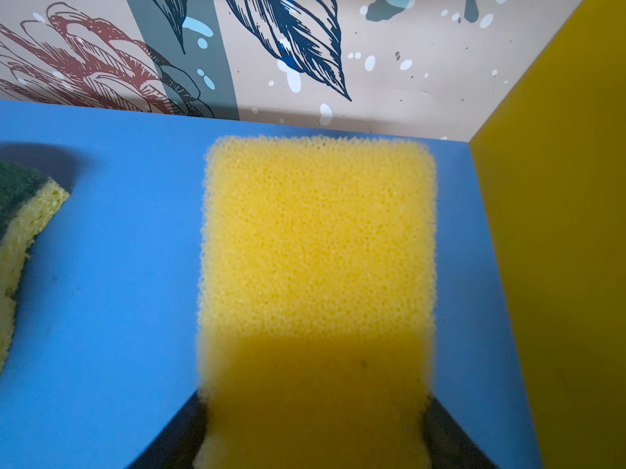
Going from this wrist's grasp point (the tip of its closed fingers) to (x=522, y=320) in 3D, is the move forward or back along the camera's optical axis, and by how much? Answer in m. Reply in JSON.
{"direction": "forward", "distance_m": 0.023}

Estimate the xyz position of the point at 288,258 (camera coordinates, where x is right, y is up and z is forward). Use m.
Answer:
(-0.007, -0.006, 0.075)

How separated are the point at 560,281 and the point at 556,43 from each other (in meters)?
0.093

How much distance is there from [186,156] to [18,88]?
37.7cm

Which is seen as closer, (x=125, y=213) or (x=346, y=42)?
(x=125, y=213)

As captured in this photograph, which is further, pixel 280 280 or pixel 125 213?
pixel 125 213

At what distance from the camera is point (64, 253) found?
0.125m

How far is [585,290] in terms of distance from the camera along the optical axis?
0.093m

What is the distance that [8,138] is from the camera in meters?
0.147

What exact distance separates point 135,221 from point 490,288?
0.179 metres

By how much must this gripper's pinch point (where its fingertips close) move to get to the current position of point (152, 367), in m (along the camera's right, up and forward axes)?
(-0.065, -0.002, 0.014)

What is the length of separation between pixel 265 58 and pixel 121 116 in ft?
0.594

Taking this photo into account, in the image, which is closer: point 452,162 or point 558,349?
point 558,349

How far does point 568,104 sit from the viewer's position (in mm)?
103

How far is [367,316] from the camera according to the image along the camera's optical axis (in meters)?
0.075

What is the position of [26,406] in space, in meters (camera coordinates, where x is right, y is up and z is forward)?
(-0.110, -0.062, 0.102)

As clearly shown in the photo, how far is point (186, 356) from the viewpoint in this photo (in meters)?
0.112

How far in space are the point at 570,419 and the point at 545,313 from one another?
0.114 feet

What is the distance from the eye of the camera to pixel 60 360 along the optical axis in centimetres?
10.8

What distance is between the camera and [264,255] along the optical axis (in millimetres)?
75

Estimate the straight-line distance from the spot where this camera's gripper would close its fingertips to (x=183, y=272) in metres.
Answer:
0.074

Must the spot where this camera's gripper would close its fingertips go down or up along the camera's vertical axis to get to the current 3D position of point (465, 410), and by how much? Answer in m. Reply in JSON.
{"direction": "down", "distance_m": 0.019}

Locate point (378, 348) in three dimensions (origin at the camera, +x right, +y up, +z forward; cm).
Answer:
(1.8, -3.0, 7.5)

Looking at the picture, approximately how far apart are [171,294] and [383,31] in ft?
0.931

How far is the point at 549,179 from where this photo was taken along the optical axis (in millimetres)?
110

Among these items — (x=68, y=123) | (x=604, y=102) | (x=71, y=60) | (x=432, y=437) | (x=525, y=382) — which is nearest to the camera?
(x=432, y=437)

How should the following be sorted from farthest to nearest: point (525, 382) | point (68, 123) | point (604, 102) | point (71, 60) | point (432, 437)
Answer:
1. point (71, 60)
2. point (68, 123)
3. point (525, 382)
4. point (604, 102)
5. point (432, 437)
